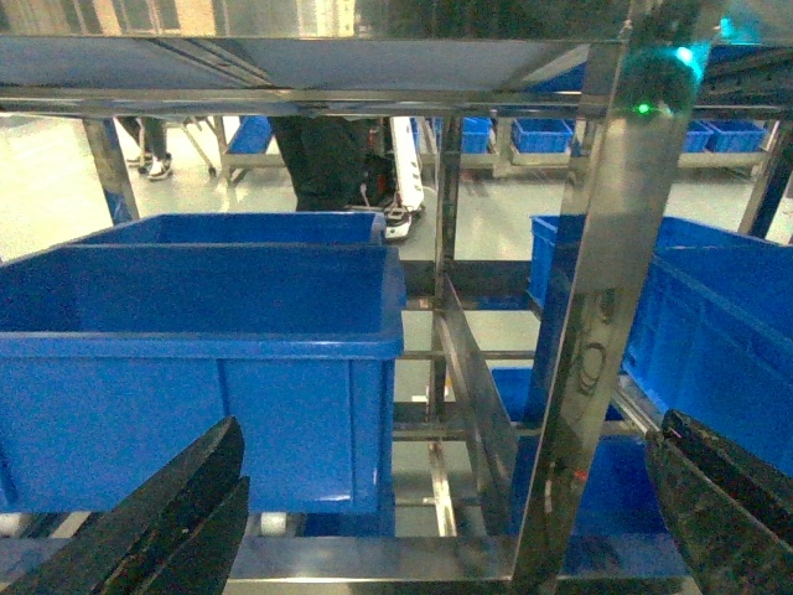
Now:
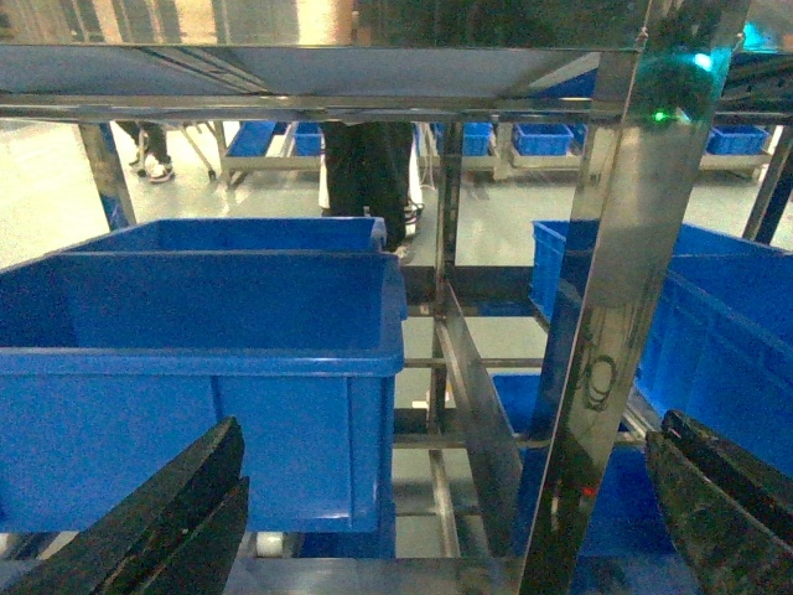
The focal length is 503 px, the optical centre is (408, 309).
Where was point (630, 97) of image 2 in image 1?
[615, 88]
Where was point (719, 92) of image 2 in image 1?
[699, 84]
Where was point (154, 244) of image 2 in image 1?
[157, 238]
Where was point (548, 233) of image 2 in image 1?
[544, 227]
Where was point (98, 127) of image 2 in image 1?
[101, 122]
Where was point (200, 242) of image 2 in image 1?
[202, 235]
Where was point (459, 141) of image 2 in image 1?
[458, 138]
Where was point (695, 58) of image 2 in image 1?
[677, 52]
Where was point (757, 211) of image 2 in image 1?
[752, 206]
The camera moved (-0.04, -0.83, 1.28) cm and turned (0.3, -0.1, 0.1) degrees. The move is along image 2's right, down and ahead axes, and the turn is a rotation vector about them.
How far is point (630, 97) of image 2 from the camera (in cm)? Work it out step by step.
In image 1: (615, 88)
Lens distortion: small
With the camera's turn undone = (615, 88) rotated by (-0.3, 0.1, -0.1) degrees = (615, 91)
Shift in x = 615 − 630 = -15 px
Pixels from centre = 615 − 408 = 207 px
Depth = (focal length × move right − pixels from centre × move ahead) / shift = (503 × (-0.04) − 207 × 1.28) / (-15) = (-20.12 − 264.96) / (-15) = -285.08 / (-15) = 19.0 cm
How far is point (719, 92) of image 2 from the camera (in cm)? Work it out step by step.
In image 1: (699, 84)
Lens distortion: small
With the camera's turn undone = (699, 84) rotated by (-0.3, 0.1, -0.1) degrees = (699, 86)
Shift in x = 699 − 719 = -20 px
Pixels from centre = 699 − 408 = 291 px
Depth = (focal length × move right − pixels from centre × move ahead) / shift = (503 × (-0.04) − 291 × 1.28) / (-20) = (-20.12 − 372.48) / (-20) = -392.6 / (-20) = 19.6 cm
